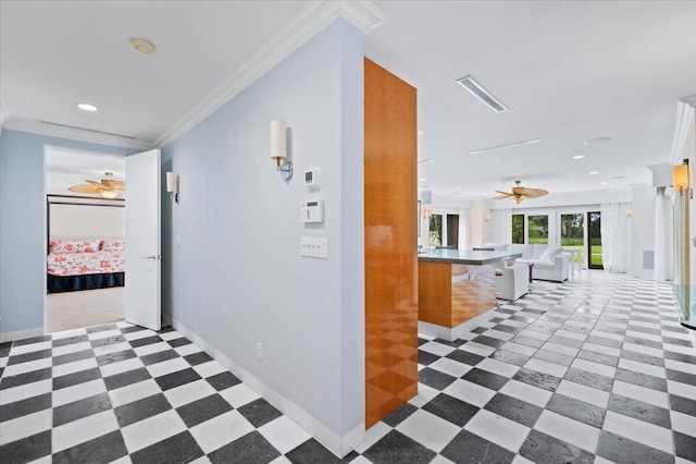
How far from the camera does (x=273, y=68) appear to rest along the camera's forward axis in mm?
2234

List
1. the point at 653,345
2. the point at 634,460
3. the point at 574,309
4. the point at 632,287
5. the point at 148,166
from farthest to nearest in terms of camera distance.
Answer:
the point at 632,287 → the point at 574,309 → the point at 148,166 → the point at 653,345 → the point at 634,460

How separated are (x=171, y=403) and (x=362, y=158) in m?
2.20

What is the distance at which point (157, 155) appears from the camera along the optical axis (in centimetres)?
394

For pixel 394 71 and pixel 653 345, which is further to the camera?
pixel 653 345

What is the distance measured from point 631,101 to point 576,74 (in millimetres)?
1110

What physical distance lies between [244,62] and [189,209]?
181 cm

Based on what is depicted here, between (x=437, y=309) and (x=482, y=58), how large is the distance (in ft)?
8.31

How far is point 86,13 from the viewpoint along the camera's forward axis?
1860 millimetres

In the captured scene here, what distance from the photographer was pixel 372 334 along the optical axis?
1988mm

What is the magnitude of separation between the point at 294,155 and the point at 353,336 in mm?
1190

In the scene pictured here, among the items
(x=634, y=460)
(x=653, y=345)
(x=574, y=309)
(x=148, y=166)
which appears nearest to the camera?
(x=634, y=460)

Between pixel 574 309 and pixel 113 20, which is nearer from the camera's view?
pixel 113 20

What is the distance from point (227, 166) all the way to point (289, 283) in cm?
137

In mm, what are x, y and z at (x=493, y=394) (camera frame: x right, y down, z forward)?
(1094, 1225, 2352)

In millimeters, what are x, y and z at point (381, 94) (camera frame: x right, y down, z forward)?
(223, -926, 2100)

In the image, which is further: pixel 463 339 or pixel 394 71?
pixel 463 339

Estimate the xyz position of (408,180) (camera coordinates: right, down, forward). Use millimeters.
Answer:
(449, -384, 2318)

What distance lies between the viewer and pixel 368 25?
6.11 ft

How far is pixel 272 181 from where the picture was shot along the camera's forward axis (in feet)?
7.34

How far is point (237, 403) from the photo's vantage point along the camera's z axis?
2260mm

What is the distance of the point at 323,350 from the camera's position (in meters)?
1.83

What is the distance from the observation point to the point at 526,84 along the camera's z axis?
9.23 feet
